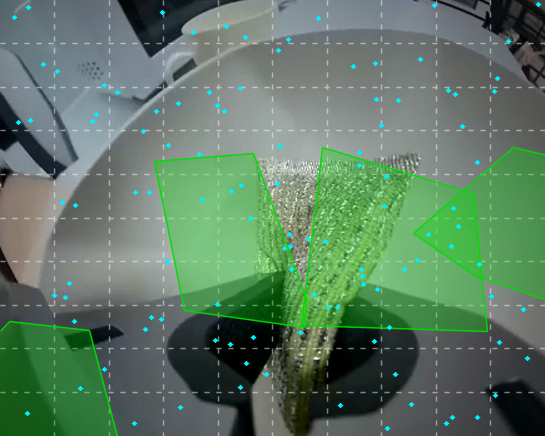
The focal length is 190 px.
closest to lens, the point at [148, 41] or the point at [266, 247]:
The point at [266, 247].
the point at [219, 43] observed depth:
3.9 inches.
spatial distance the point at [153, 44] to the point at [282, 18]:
12.0 inches.
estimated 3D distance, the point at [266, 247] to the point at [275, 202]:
1.1 inches.
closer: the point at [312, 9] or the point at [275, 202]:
The point at [275, 202].
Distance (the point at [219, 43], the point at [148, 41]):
6.1 inches.
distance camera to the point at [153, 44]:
6.3 inches.
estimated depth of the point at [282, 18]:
10.8 inches.
